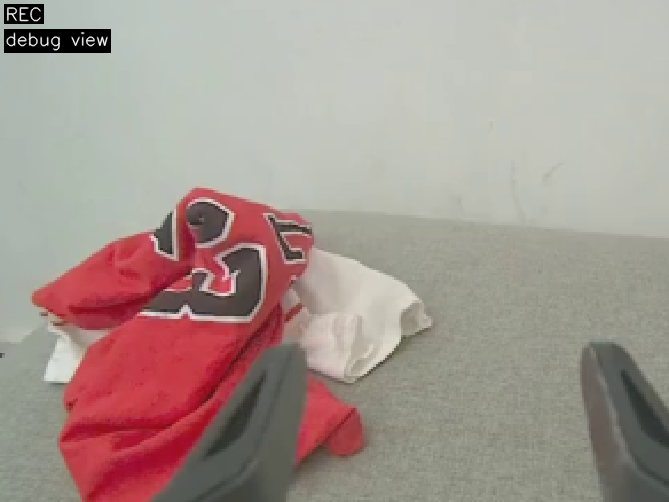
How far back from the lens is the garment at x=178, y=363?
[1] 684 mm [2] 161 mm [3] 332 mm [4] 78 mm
[3]
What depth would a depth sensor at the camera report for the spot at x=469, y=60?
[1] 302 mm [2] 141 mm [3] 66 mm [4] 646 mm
[4]
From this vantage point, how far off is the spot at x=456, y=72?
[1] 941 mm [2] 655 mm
[2]
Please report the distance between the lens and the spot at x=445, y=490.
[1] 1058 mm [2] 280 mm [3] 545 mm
[2]
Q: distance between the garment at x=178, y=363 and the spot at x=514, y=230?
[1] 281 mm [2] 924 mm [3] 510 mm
[1]
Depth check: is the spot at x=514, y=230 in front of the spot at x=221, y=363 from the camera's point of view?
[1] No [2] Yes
[1]
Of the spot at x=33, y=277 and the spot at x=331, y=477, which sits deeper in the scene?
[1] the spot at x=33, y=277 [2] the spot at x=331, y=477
[1]
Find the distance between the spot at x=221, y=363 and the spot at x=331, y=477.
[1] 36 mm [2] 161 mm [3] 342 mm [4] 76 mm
[4]
